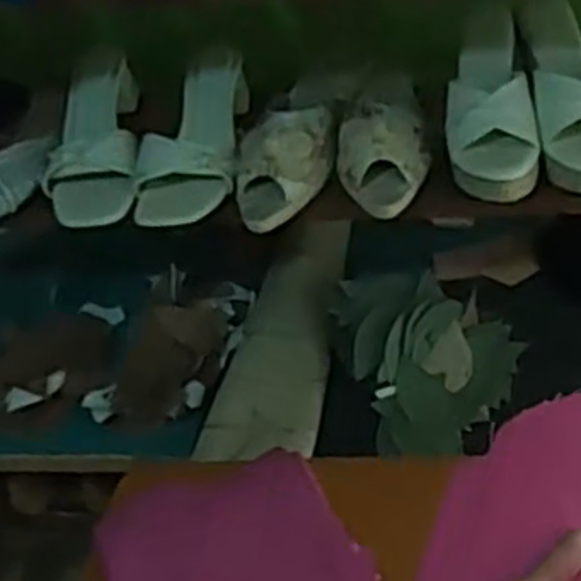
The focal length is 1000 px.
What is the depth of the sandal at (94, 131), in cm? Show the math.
Edge pixels: (93, 54), (88, 229)
True span across the view ≈ 17.9 cm
Apparent span = √((93 − 88)² + (229 − 54)²) = 175 px
Distance from the camera = focal length × true span ÷ apparent span = 1000 × 17.9 ÷ 175 = 102.3 cm
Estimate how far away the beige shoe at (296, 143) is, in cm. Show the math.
Edge pixels: (309, 75), (264, 234)
True span across the view ≈ 16.1 cm
Apparent span = √((309 − 264)² + (234 − 75)²) = 165 px
Distance from the camera = focal length × true span ÷ apparent span = 1000 × 16.1 ÷ 165 = 97.6 cm
